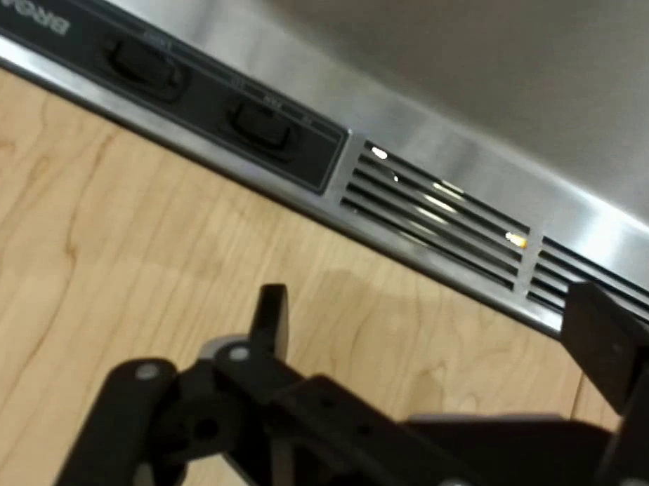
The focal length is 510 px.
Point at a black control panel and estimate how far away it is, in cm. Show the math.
Pixel: (210, 92)
Endpoints: (129, 100), (164, 31)
Span in the image = sqrt((164 - 129)**2 + (100 - 31)**2) = 77 px
True span ~ 3.0 cm
Distance from the camera = focal length * true span / span in the image = 510 * 3.0 / 77 = 19.9 cm
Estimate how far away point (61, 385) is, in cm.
16.8
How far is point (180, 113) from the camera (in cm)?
19.2
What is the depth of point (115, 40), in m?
0.189
